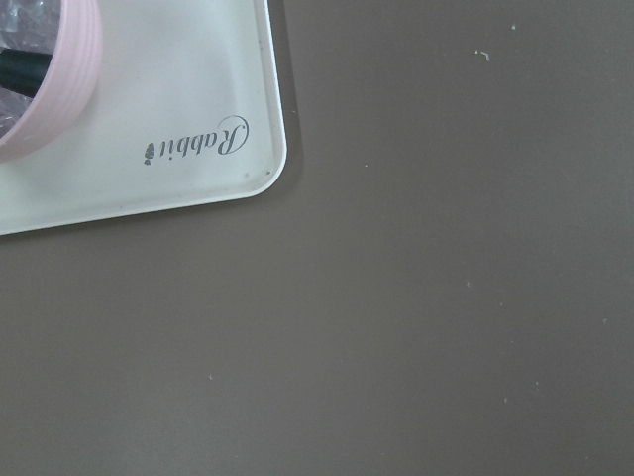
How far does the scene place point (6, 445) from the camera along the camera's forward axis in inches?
15.66

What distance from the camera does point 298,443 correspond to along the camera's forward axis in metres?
0.359

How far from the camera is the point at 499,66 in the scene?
324 millimetres

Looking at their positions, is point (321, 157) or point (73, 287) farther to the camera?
point (73, 287)

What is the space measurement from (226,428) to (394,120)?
0.892 feet

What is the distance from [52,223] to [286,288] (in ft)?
0.650

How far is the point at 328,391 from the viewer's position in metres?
0.353

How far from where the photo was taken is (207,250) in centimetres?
36.2

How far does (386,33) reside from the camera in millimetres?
334

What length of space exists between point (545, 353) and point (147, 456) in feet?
1.056

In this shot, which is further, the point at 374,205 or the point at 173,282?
the point at 173,282

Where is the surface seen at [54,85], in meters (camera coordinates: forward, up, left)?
(0.288, 0.097, 0.164)

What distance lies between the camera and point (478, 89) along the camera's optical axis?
0.327 metres

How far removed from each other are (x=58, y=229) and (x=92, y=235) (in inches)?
1.21

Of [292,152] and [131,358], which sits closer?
[292,152]

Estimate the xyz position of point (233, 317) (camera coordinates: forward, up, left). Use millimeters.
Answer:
(361, -60, 66)

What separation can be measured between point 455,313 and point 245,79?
0.764ft

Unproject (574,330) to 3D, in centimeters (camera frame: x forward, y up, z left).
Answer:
(32.5, -6.4, -18.1)

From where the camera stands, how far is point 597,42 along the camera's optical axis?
31.4 centimetres

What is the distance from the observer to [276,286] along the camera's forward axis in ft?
1.164

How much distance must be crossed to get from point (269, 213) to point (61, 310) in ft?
0.641
